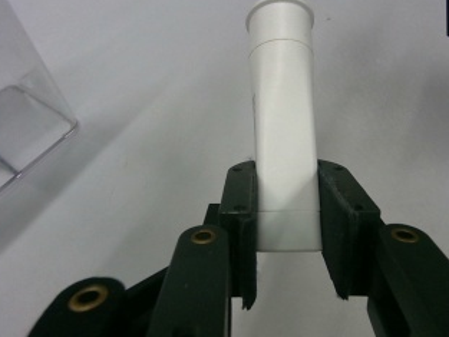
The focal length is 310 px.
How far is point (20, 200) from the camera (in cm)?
15.8
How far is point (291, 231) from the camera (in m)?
0.079
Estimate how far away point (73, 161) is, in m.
0.172
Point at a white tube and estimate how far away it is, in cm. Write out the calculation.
Location: (279, 19)
Edge pixels: (255, 124), (312, 122)
Apparent span = sqrt((312 - 255)^2 + (124 - 122)^2) = 57 px
True span: about 1.6 cm
Depth = focal length * true span / apparent span = 310 * 1.6 / 57 = 8.7 cm
